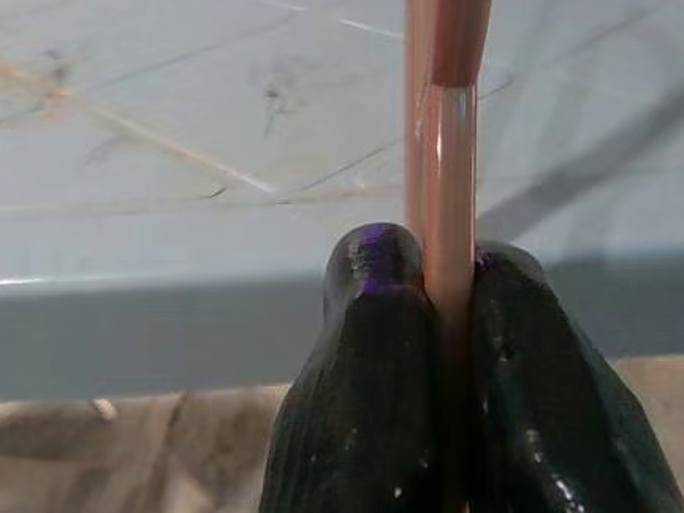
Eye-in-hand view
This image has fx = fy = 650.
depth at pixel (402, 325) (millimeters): 69
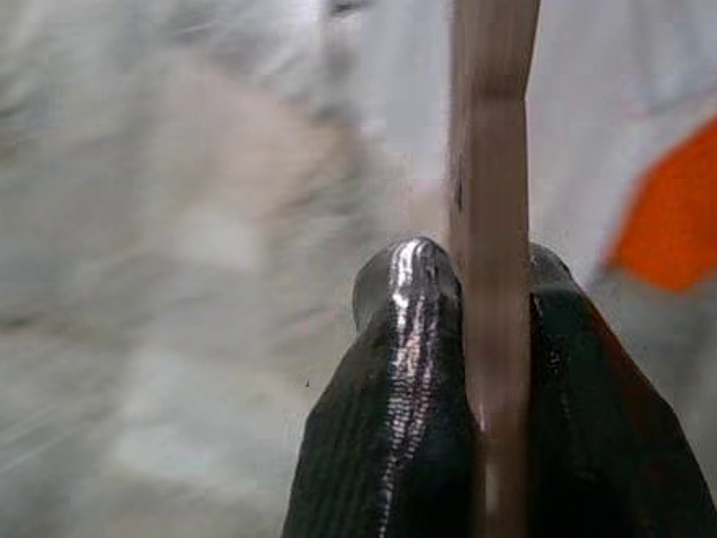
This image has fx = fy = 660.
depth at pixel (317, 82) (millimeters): 1022
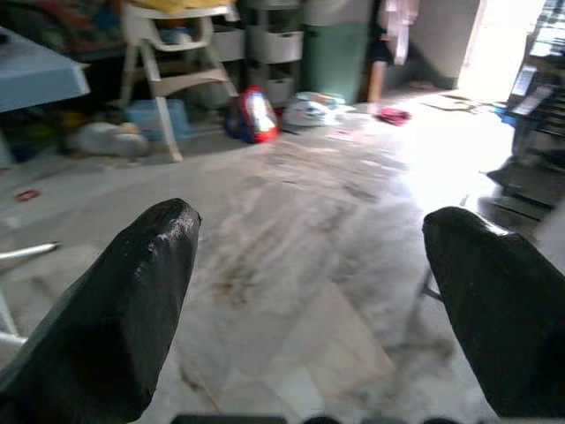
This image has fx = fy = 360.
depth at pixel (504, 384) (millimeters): 70
